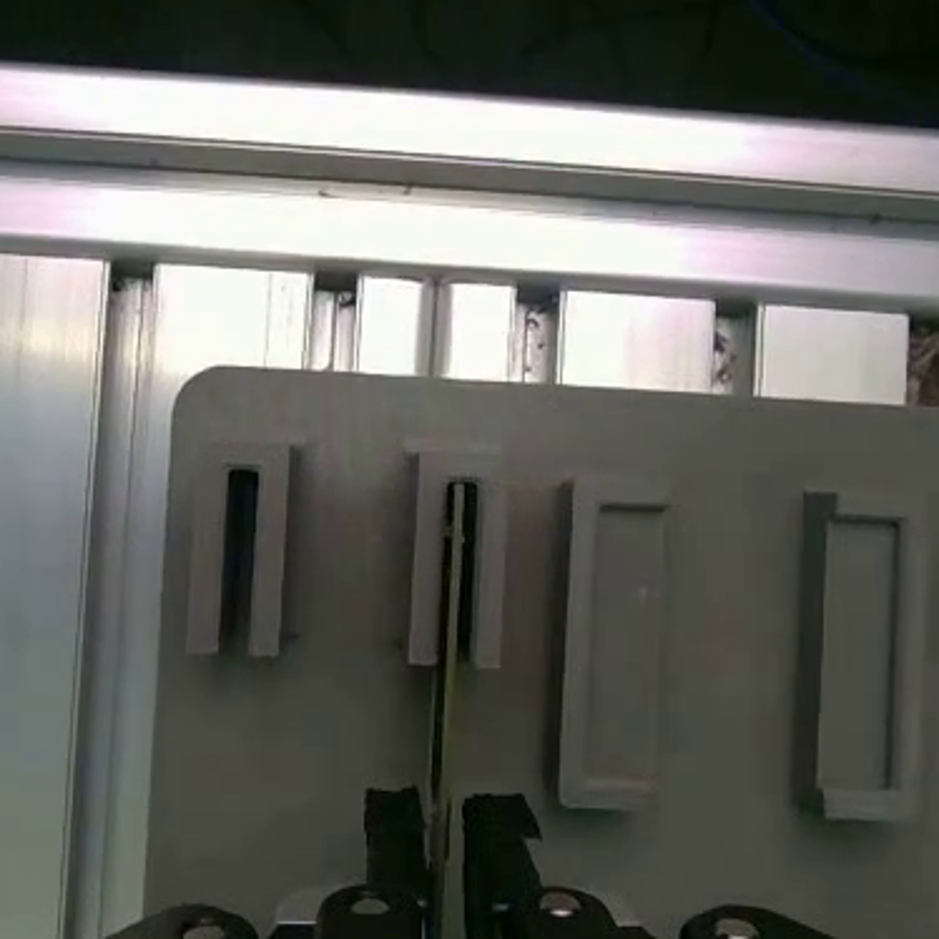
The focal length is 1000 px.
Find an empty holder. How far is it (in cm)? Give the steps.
Location: (237, 558)
Edge pixels: (191, 545), (284, 552)
Span in the image = √((284 − 191)² + (552 − 545)²) = 93 px
Actual span ≈ 1.5 cm
Depth = focal length × actual span ÷ span in the image = 1000 × 1.5 ÷ 93 = 16.1 cm
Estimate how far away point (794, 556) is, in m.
0.187
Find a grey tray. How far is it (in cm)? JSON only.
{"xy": [709, 837], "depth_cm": 18.5}
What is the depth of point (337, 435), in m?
0.186
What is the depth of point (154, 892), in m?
0.183
